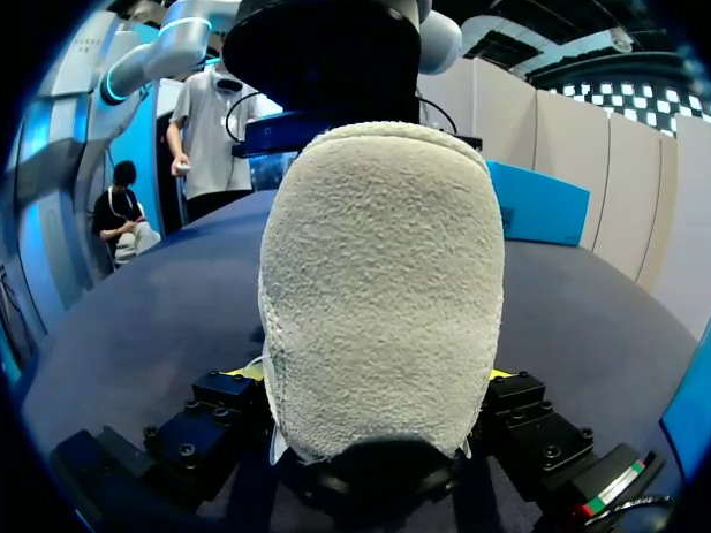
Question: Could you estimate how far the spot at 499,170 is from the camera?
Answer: 14 inches.

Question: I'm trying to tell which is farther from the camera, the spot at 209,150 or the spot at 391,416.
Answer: The spot at 209,150.

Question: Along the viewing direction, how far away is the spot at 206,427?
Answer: 2 inches.

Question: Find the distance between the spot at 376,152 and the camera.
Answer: 2 inches.

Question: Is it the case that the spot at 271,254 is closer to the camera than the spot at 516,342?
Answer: Yes.

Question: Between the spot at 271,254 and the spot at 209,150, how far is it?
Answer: 45 inches.

